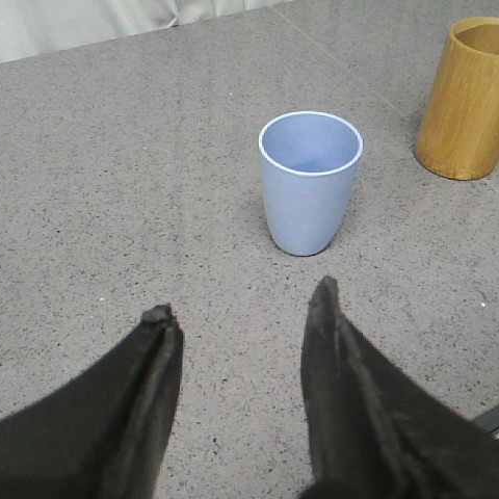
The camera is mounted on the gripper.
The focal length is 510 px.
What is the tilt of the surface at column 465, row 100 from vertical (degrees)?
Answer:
1°
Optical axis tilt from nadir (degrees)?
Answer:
41°
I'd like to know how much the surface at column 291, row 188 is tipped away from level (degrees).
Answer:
83°
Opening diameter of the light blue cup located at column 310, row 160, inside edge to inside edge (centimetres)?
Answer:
7.3 centimeters
